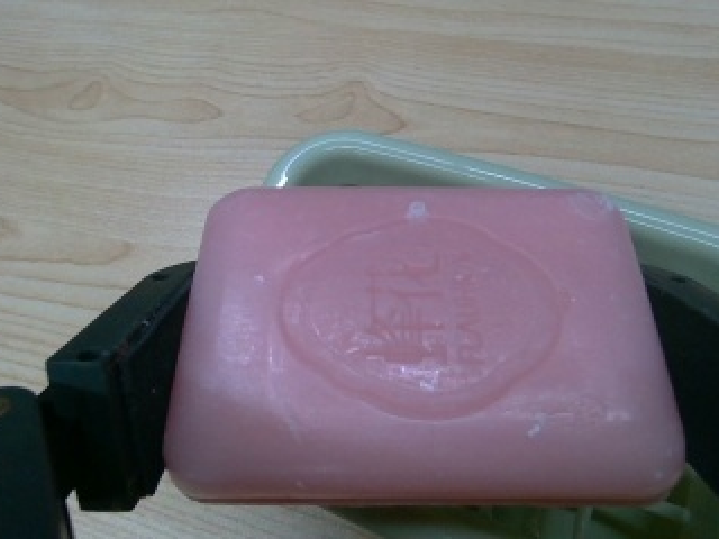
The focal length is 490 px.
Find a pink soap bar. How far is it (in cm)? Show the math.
Pixel: (421, 362)
Edges: (183, 344), (660, 347)
Span in pixels = √((660 − 183)² + (347 − 344)²) = 477 px
Actual span ≈ 7.5 cm
Distance = focal length × actual span / span in pixels = 490 × 7.5 / 477 = 7.7 cm
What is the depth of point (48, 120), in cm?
18.6
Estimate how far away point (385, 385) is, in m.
0.071
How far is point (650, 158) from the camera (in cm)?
14.9
